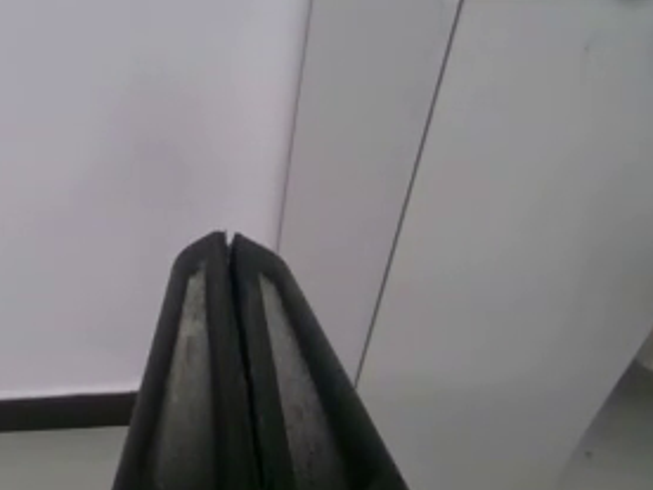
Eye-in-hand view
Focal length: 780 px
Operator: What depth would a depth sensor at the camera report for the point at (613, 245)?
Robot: 0.592 meters
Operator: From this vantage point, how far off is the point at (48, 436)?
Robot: 0.960 meters
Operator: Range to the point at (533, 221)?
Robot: 0.554 meters
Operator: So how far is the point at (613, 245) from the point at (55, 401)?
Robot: 0.678 meters
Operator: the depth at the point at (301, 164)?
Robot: 0.742 meters
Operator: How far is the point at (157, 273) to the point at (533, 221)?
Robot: 0.441 meters
